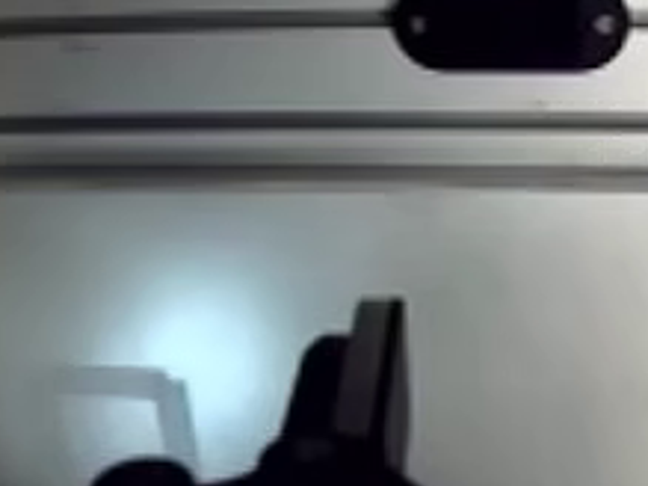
Work out which of the spot at pixel (x=72, y=404) and the spot at pixel (x=575, y=25) is closer to the camera. Reply in plain English. For the spot at pixel (x=72, y=404) versus the spot at pixel (x=575, y=25), closer to the camera is the spot at pixel (x=575, y=25).
Has the spot at pixel (x=7, y=78) got more than 100 cm of space between it and the camera? Write 1 for yes and 0 for no. 0
does the bench at (x=510, y=259) sit further than 90 cm away from the lens
Write 1 for yes and 0 for no. 0
I'm wondering how far the spot at pixel (x=75, y=197) is from the bench at (x=510, y=259). Give it in centimetres. Reply in plain English. The actual distance between the bench at (x=510, y=259) and the spot at pixel (x=75, y=197) is close to 21.7 cm.
Compare the spot at pixel (x=173, y=395) with the spot at pixel (x=608, y=202): which one is closer to the camera? Reply in plain English. Between the spot at pixel (x=173, y=395) and the spot at pixel (x=608, y=202), the one that comes first in depth is the spot at pixel (x=608, y=202).
